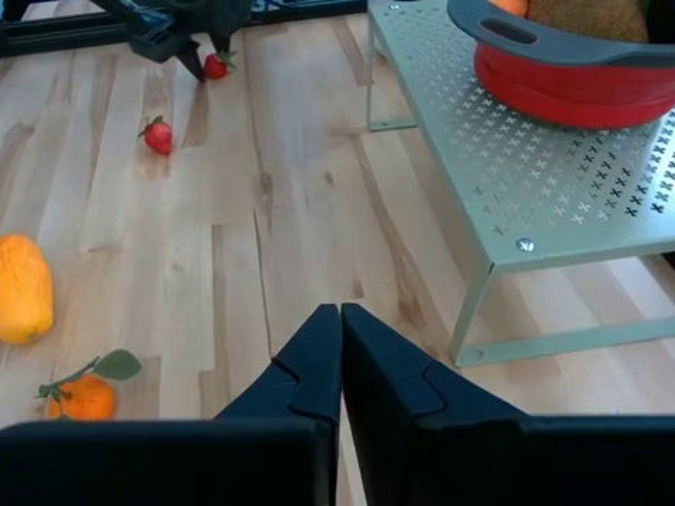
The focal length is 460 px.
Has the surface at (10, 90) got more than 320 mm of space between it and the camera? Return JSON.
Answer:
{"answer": true}
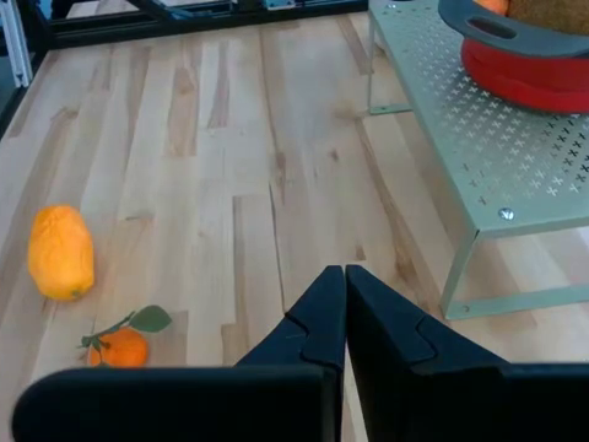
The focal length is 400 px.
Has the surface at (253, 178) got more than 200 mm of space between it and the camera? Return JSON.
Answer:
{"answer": true}
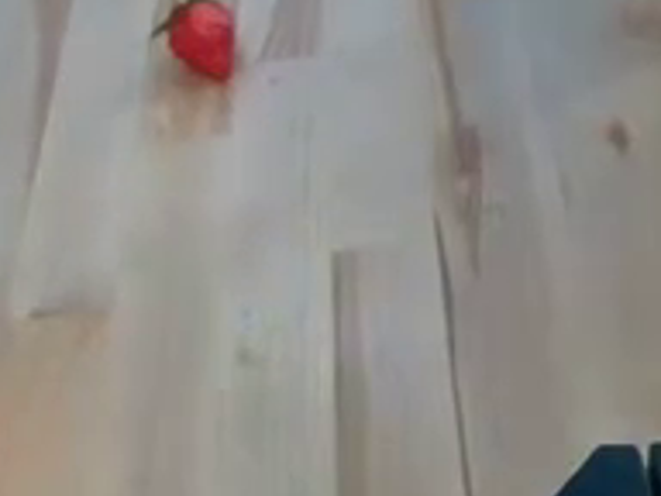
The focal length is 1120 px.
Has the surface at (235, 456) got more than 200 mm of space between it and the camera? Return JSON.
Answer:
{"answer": true}
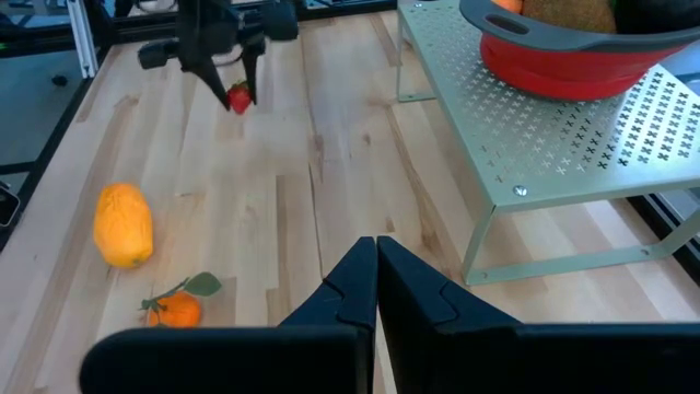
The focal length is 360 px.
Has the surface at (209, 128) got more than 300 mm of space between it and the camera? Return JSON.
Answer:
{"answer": true}
